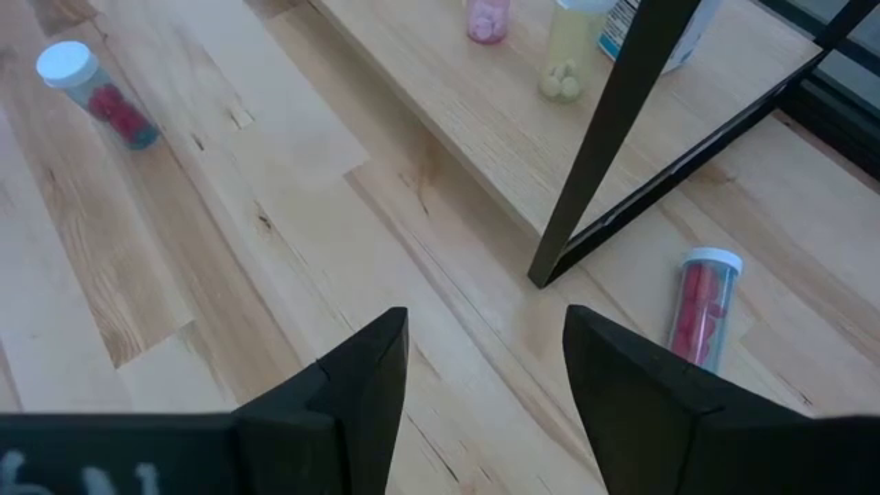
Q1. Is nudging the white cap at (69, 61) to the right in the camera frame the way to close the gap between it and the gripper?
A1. Yes

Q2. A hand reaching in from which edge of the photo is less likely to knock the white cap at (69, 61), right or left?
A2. Right

